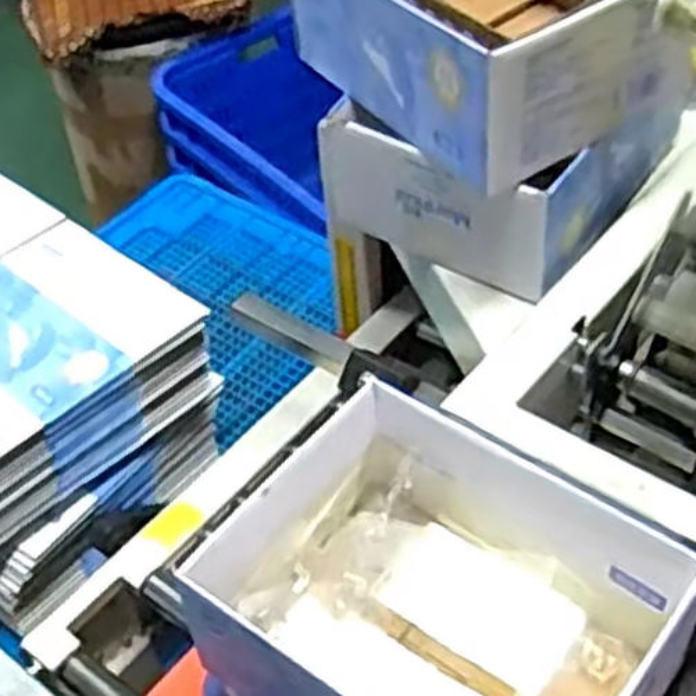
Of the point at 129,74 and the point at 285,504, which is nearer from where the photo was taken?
the point at 285,504

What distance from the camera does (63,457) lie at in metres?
1.03

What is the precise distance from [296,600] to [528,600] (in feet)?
0.51

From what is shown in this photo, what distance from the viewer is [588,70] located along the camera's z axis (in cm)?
70.1

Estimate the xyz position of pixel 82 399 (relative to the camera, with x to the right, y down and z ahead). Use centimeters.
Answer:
(-26.0, 5.0, 101.6)

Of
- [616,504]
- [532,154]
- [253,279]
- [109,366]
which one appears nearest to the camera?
[616,504]

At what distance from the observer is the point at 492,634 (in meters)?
0.68

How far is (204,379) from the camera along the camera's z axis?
1.16 metres

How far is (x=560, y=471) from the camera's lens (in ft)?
2.21

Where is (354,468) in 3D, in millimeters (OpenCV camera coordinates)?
(5, 86, 740)

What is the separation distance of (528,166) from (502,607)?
30.0cm

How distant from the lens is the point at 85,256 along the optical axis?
114.1 cm

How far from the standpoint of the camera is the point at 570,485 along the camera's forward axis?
67.2 cm

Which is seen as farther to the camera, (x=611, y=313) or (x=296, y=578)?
(x=611, y=313)

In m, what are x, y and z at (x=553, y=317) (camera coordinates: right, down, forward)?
(0.147, -0.022, 0.757)

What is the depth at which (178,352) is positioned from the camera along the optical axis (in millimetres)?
1092

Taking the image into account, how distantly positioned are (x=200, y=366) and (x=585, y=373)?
1.655 ft

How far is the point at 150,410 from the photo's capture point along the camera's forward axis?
110.6 cm

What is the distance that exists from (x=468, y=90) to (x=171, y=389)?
555mm

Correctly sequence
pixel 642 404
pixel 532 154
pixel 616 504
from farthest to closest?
pixel 642 404, pixel 532 154, pixel 616 504

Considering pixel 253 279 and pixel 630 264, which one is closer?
pixel 630 264

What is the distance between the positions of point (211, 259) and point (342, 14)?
2.589 feet

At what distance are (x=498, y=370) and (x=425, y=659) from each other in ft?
0.66
